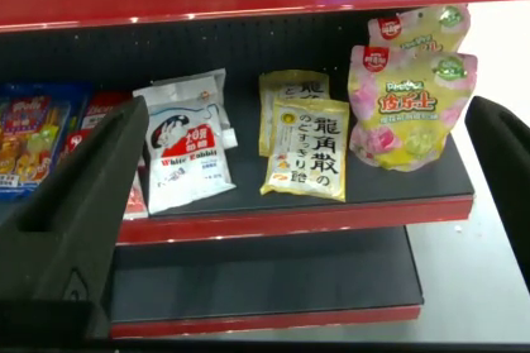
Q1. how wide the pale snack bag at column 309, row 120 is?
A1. 4.9 inches.

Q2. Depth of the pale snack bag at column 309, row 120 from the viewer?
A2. 28.5 inches.

